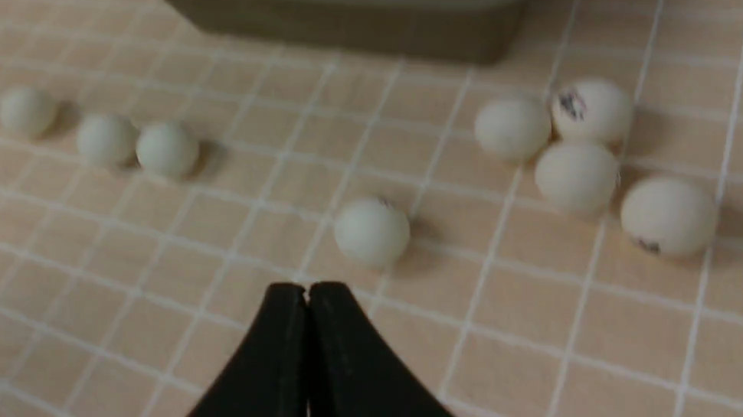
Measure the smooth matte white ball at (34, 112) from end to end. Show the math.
Real span ≈ 4.1 cm
Edges: (0, 100), (53, 120)
Apparent span = √((53 − 0)² + (120 − 100)²) = 57 px
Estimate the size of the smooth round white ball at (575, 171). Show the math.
Real span ≈ 3.6 cm
Edges: (573, 213), (578, 142)
Apparent span = √((578 − 573)² + (213 − 142)²) = 71 px
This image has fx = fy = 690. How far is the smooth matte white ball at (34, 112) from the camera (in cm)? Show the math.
Distance from the camera = focal length × real span / apparent span = 690 × 4.1 / 57 = 49.6 cm
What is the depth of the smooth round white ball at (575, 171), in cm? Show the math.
Distance from the camera = focal length × real span / apparent span = 690 × 3.6 / 71 = 35.0 cm
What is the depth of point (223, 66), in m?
0.523
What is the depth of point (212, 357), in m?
0.382
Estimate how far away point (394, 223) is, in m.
0.362
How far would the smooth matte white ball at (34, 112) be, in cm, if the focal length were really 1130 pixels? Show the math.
Distance from the camera = focal length × real span / apparent span = 1130 × 4.1 / 57 = 81.3 cm
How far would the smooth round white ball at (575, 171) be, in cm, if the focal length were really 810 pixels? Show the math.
Distance from the camera = focal length × real span / apparent span = 810 × 3.6 / 71 = 41.1 cm
